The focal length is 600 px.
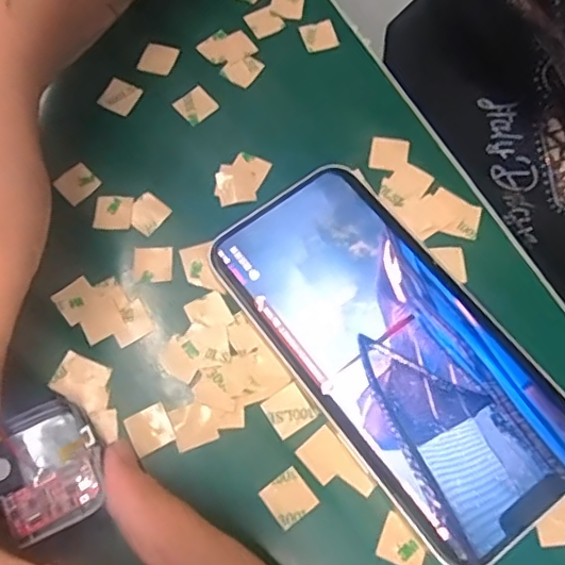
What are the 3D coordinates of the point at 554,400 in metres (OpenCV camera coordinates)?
(0.094, 0.041, 0.214)

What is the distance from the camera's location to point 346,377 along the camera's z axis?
0.21m

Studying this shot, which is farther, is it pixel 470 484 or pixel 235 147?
pixel 235 147

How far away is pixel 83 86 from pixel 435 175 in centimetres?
15.8

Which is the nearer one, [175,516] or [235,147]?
[175,516]

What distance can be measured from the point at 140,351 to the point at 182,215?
0.06 m

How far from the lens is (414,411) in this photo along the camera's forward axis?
0.21 m

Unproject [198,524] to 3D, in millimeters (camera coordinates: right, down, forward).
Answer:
(-25, 71, 177)

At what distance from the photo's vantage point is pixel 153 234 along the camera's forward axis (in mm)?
242

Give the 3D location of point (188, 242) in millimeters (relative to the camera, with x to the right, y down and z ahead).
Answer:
(-38, -16, 241)

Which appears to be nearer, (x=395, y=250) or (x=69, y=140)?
(x=395, y=250)

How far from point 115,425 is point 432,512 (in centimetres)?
11.2

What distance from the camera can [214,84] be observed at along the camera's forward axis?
27.0 cm

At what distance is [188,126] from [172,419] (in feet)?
0.41

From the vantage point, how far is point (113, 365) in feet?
0.73

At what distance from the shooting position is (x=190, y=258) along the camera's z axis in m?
0.24

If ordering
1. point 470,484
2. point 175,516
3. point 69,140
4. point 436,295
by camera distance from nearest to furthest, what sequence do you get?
point 175,516 → point 470,484 → point 436,295 → point 69,140

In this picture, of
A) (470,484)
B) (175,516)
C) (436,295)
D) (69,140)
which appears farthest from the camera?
(69,140)

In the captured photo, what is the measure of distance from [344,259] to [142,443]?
0.331 ft

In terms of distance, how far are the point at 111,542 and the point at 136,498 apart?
0.03m

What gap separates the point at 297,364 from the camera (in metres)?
0.22

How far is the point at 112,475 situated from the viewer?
192 millimetres

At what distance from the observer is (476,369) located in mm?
217
